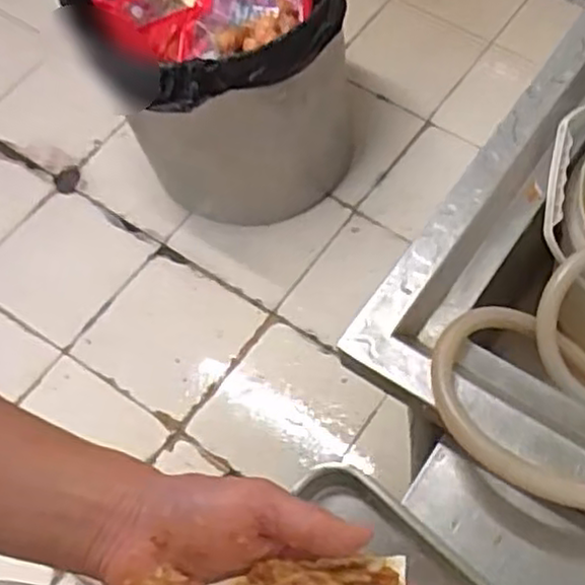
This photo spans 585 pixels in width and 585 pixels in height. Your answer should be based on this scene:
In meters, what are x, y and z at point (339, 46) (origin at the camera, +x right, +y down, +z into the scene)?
(0.095, -0.469, 1.404)

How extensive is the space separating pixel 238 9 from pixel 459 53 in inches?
24.39

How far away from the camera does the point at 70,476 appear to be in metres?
0.437

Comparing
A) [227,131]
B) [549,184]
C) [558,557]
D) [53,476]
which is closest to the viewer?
[53,476]

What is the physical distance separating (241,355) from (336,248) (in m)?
0.310

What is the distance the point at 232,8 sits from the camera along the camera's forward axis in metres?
1.433

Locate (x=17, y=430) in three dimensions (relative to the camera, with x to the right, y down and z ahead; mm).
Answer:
(-152, 79, 445)

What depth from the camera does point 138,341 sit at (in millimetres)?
1546

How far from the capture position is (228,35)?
141.1cm

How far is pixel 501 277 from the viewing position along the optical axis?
0.669m

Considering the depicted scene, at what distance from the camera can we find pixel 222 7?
1.432 metres

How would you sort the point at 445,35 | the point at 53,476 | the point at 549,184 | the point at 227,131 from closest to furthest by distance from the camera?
the point at 53,476 < the point at 549,184 < the point at 227,131 < the point at 445,35

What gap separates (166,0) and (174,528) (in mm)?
1322

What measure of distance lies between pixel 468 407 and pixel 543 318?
14.4 centimetres

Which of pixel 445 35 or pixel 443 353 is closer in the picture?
pixel 443 353

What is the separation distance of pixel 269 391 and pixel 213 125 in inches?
20.62

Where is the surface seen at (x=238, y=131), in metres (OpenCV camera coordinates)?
(-0.093, -0.301, 1.407)

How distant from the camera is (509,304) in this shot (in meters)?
0.674

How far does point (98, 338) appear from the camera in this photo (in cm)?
155.4

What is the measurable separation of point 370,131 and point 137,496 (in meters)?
1.410

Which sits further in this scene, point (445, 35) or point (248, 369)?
point (445, 35)

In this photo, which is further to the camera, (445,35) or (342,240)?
(445,35)

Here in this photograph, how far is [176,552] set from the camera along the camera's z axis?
0.420 meters
